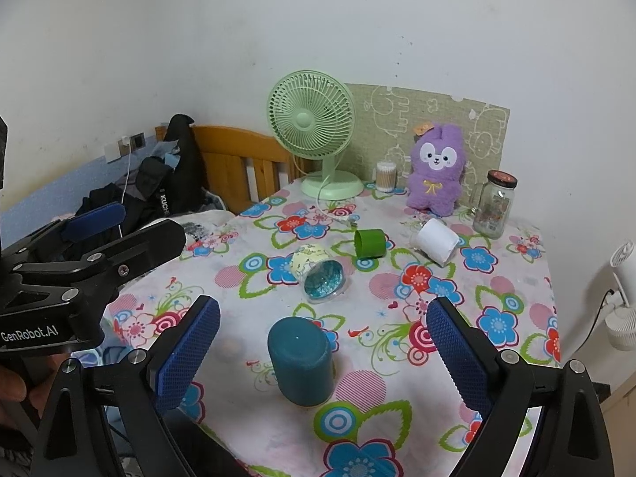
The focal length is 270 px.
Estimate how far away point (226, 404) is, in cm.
25.6
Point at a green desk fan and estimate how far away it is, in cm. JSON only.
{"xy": [311, 108], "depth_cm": 55.2}
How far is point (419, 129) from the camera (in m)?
0.628
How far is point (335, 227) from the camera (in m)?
0.586
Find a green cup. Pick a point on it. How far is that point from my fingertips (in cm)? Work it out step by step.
Where the fingertips would meet: pixel (325, 299), depth ≈ 12.9 cm
Green cup: pixel (370, 241), depth ≈ 47.0 cm
Ahead = object depth - fingertip depth = 47.0 - 12.9 = 34.1 cm
Right of the fingertips ≈ 8.0 cm
Down from the fingertips ≈ -0.7 cm
Straight-line distance = √(ahead² + right² + down²) = √(34.1² + 8.0² + (-0.7)²) = 35.0 cm
